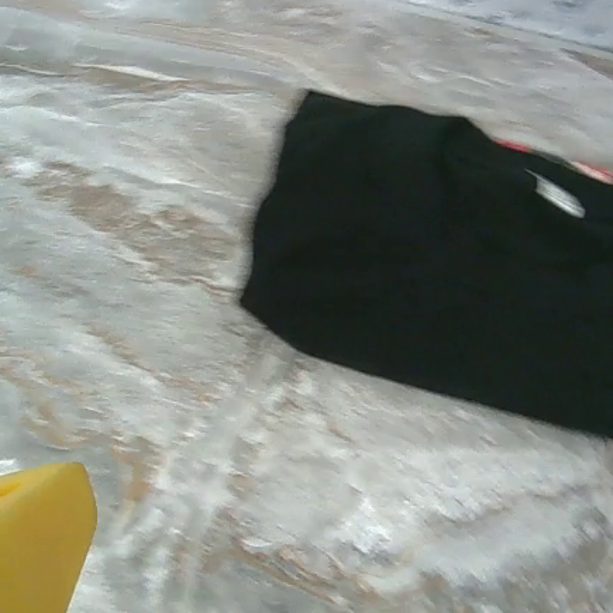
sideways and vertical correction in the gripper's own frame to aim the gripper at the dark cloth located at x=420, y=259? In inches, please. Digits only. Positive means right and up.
(1.3, -1.8)

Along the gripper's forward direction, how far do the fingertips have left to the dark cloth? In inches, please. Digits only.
7.9

